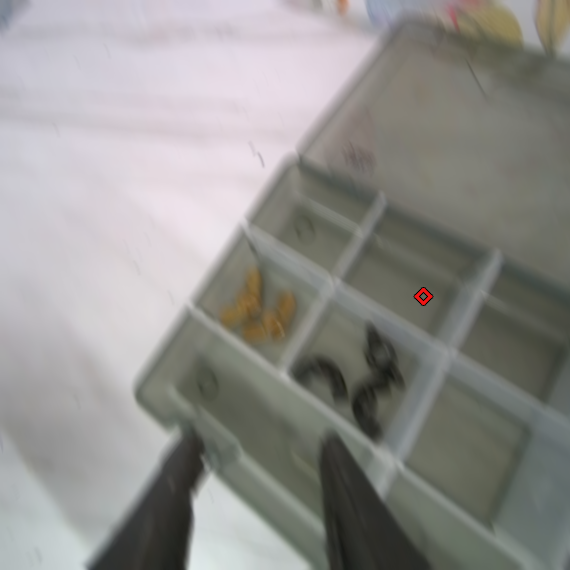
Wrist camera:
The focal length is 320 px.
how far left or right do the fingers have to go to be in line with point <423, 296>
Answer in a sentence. The arm's lateral step to align the jaws with point <423, 296> is 12.7 cm right.
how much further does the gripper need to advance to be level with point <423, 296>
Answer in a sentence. Measured along the approach axis, the fingertips are short of point <423, 296> by 14.0 cm.
